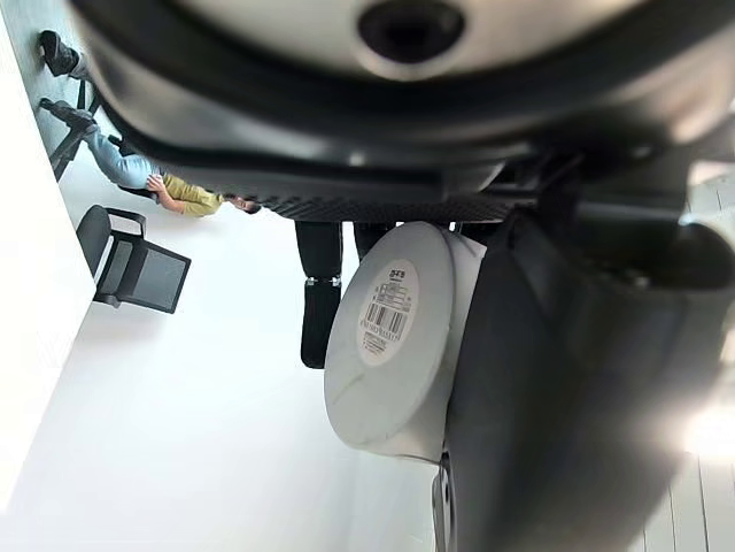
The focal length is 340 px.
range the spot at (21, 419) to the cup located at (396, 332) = 31.5 in
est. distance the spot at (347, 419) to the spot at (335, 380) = 0.5 in
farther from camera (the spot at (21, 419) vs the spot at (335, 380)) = the spot at (21, 419)
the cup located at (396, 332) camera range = 3.2 in
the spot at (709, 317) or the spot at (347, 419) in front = the spot at (709, 317)
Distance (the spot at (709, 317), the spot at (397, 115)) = 1.7 in
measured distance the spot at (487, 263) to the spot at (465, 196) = 0.5 in
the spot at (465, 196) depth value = 2.5 in
